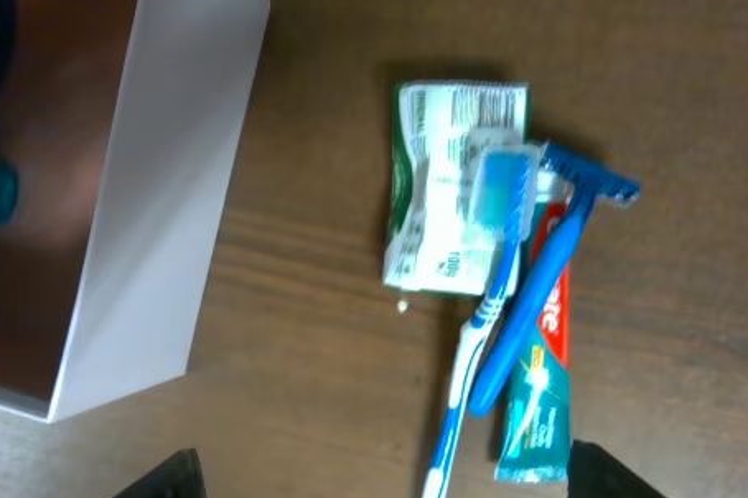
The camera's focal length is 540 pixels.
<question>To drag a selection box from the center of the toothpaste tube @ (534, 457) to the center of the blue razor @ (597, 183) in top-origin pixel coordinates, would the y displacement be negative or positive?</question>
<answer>negative</answer>
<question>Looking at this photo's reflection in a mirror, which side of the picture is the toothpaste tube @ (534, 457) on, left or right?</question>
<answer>left</answer>
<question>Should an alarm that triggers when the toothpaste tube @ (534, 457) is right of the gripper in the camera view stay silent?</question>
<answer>no</answer>
